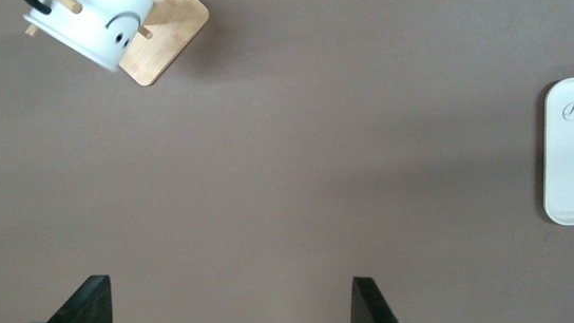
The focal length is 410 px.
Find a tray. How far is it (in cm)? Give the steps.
Pixel: (571, 151)
Endpoints: (566, 78), (566, 225)
Apparent span = 225 - 78 = 147 px
Real span ~ 22.1 cm
Depth = focal length * real span / apparent span = 410 * 22.1 / 147 = 61.6 cm
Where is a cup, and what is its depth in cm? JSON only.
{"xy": [91, 2], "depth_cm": 35.8}
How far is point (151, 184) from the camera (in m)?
0.681
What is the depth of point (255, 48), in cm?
63.4
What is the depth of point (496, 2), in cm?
59.1
